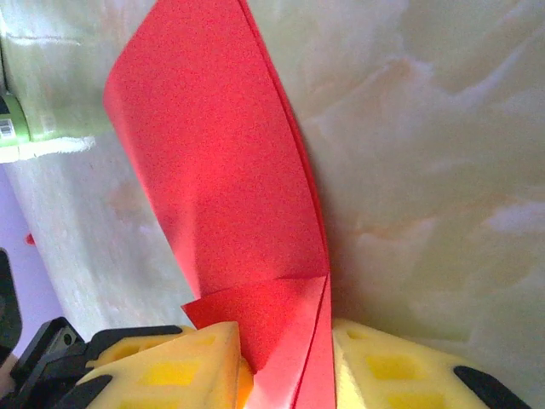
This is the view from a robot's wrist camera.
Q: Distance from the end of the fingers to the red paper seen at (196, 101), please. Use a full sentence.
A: The distance separating the red paper seen at (196, 101) from the fingertips is 7.9 cm.
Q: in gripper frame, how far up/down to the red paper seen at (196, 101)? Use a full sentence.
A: For the arm to point straight at the red paper seen at (196, 101), its up/down shift in the gripper's frame is 5.7 cm up.
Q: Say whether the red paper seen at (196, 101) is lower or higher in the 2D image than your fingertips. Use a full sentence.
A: In the 2D image, the red paper seen at (196, 101) appears higher than the fingertips.
